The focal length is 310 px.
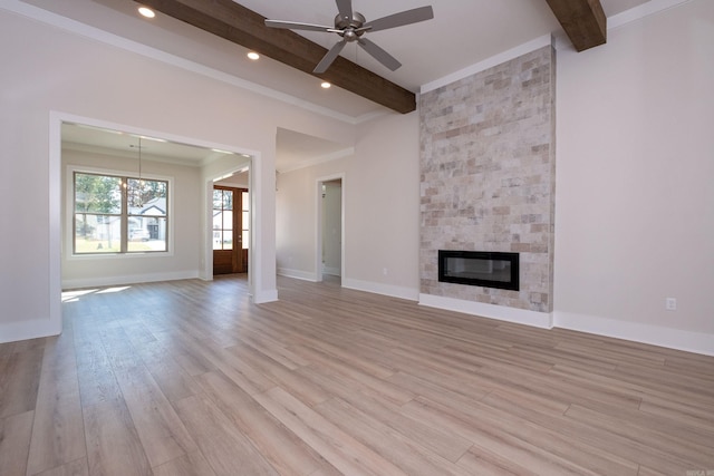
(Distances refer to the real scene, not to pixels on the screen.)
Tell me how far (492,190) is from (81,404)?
454 centimetres

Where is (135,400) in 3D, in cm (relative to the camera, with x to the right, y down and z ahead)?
(-147, 108, 205)

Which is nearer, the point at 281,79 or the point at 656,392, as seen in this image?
the point at 656,392

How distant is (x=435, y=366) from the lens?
264 cm

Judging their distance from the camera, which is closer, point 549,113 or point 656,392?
point 656,392

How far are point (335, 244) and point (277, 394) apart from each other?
6488 mm

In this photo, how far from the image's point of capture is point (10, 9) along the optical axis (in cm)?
307

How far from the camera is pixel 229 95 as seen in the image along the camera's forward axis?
4566 mm

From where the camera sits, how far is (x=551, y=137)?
3.71 metres

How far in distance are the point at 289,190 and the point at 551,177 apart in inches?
236

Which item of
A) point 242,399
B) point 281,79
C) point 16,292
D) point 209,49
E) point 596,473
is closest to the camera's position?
point 596,473

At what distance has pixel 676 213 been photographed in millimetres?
3047

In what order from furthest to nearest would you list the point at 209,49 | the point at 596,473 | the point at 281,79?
the point at 281,79 > the point at 209,49 > the point at 596,473

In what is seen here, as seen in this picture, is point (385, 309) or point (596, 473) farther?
point (385, 309)

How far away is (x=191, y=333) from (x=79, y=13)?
3.62m

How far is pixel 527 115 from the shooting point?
3.84m

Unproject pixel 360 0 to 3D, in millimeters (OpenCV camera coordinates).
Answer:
(39, -2359, 3059)

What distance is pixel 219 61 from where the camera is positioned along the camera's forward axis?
13.7ft

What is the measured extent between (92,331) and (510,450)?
4245mm

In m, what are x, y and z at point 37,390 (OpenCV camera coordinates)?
(-2.26, 1.08, 2.18)

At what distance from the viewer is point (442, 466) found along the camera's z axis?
58.6 inches

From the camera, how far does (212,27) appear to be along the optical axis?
314 cm

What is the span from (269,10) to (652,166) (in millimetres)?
4306
